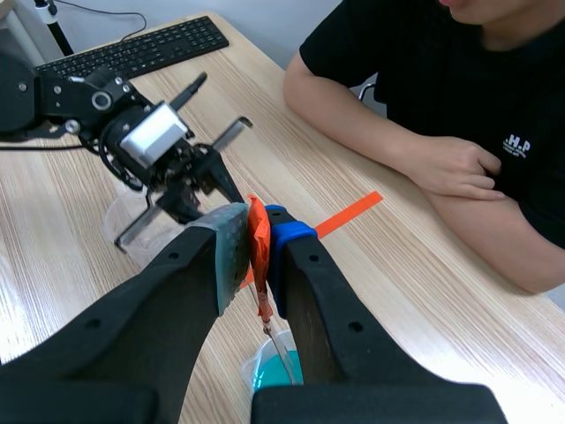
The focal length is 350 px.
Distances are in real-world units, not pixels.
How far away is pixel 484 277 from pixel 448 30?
1.097 ft

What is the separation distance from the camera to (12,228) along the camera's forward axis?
0.51 metres

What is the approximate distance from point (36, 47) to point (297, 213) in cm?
100.4

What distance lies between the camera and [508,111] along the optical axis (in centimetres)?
43.8

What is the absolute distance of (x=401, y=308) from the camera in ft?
1.48

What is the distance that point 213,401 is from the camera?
0.39 metres

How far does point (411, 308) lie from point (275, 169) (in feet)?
0.97

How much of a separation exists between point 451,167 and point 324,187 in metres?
0.19

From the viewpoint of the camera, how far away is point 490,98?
44.6cm

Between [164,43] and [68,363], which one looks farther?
[164,43]

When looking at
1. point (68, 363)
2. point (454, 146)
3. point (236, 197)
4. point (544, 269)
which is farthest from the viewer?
point (454, 146)

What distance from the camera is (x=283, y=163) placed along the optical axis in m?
0.58

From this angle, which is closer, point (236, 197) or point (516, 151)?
point (236, 197)

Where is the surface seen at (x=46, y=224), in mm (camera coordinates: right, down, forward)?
(-364, 22, 514)

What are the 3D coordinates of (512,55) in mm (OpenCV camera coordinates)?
(266, -184, 403)

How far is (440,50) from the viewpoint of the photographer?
0.46m

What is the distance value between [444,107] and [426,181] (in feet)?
0.37

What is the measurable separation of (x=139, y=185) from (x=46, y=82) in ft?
0.36

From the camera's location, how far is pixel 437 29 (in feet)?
1.49

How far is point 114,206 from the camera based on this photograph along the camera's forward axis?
0.53 m

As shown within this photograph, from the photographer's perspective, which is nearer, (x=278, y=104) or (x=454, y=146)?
(x=454, y=146)

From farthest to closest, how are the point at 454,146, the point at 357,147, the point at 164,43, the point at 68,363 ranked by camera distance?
the point at 164,43 → the point at 357,147 → the point at 454,146 → the point at 68,363

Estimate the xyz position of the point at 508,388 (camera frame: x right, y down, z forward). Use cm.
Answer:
(25.8, 20.8, 39.9)
